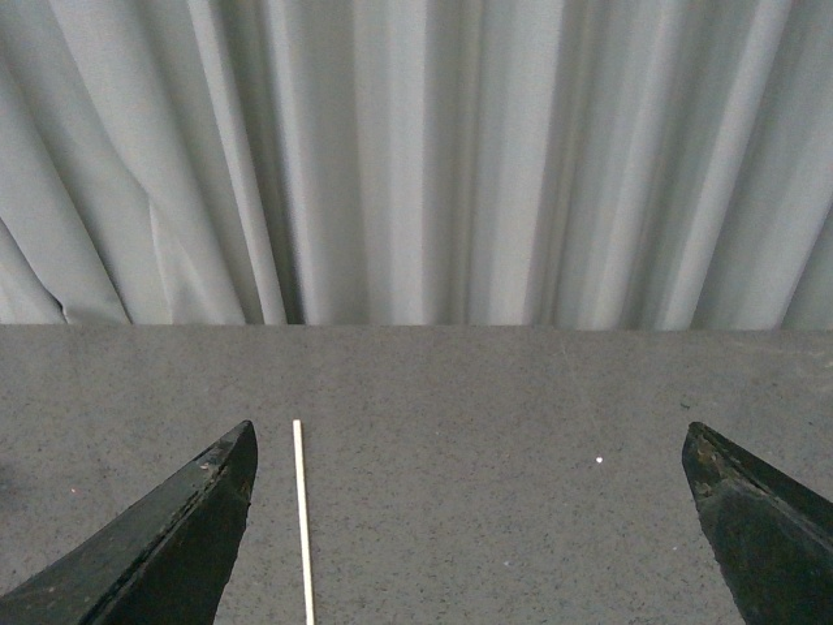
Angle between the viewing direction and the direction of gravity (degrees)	60 deg
